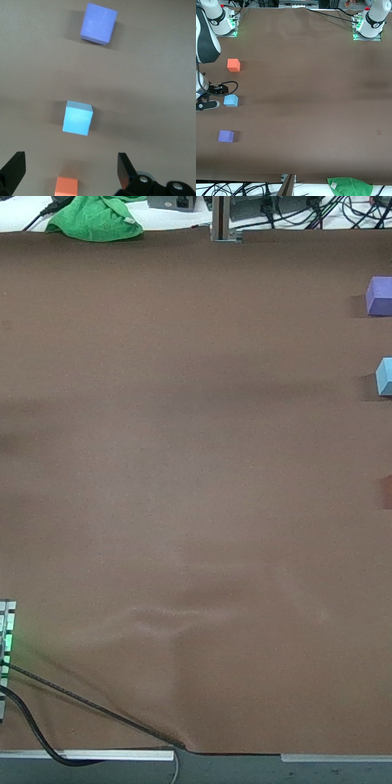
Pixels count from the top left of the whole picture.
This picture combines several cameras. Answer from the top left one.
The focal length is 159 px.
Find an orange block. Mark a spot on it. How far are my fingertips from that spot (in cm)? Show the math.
Where the fingertips would meet: at (73, 156), depth ≈ 16.4 cm
Orange block: at (66, 186), depth ≈ 44.2 cm
Ahead = object depth - fingertip depth = 44.2 - 16.4 = 27.8 cm
Right of the fingertips ≈ -3.8 cm
Down from the fingertips ≈ 18.8 cm
Total distance = √(ahead² + right² + down²) = √(27.8² + (-3.8)² + 18.8²) = 33.8 cm
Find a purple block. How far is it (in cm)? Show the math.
Location: (98, 23)
Opposite edges: (83, 20), (113, 28)
Size in the image = √((113 - 83)² + (28 - 20)²) = 31 px
Physical size ≈ 6.1 cm
Depth = focal length · physical size / size in the image = 159 · 6.1 / 31 = 31.3 cm
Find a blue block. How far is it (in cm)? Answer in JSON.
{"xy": [77, 117], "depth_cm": 36.3}
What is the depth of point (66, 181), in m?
0.46
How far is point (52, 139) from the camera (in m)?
0.44
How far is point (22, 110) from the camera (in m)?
0.41
